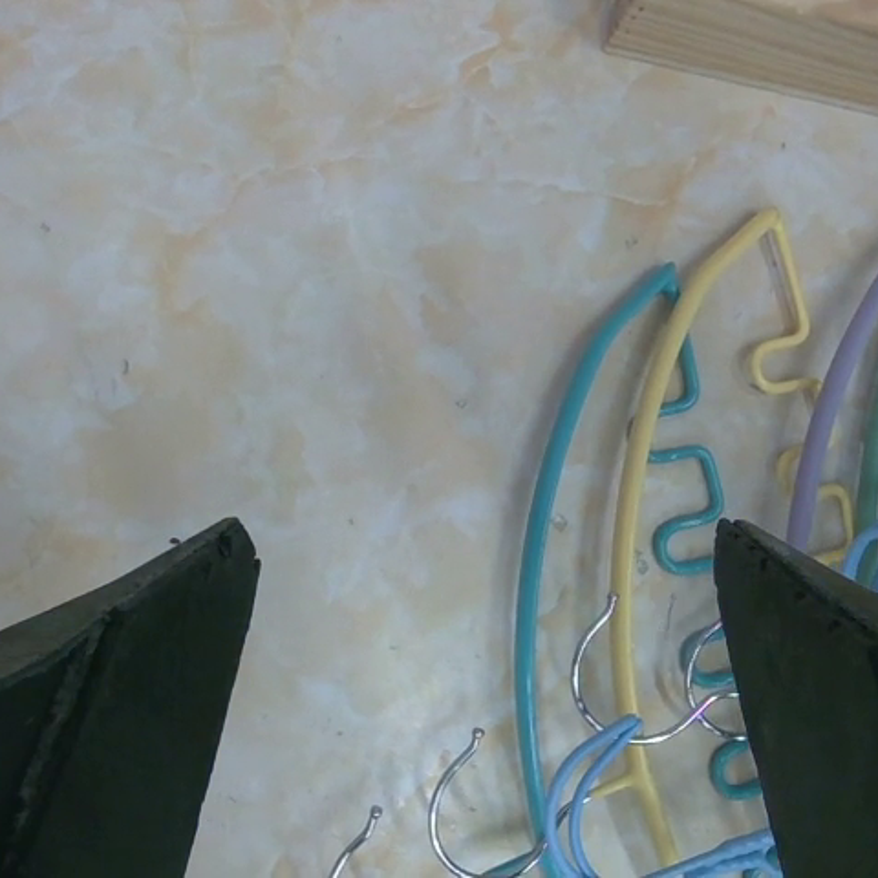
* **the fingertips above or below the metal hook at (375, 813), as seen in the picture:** above
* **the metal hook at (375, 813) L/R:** left
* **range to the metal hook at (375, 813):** 0.283 metres
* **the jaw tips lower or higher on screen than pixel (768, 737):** higher
